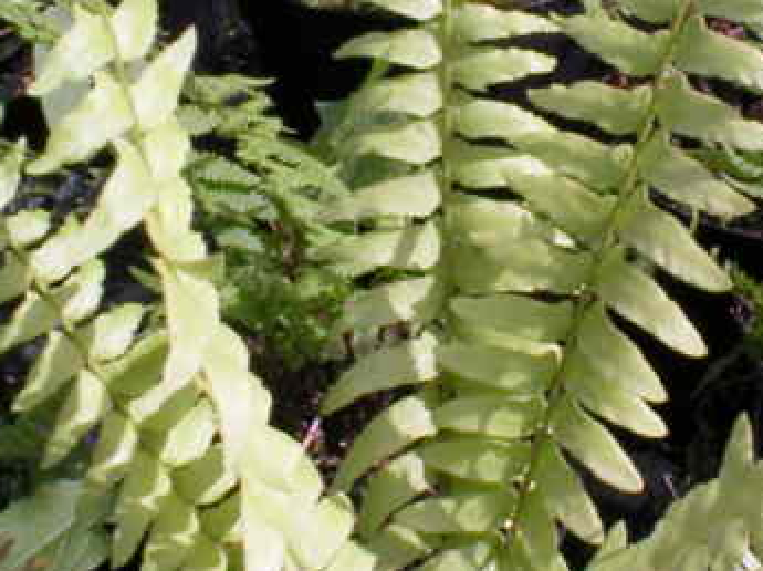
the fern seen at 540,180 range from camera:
76.2 cm
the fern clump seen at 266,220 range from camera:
101.2 cm
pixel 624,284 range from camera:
75.5 cm
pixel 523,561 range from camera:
81.1 cm
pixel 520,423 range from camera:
79.2 cm
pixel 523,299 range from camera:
77.3 cm
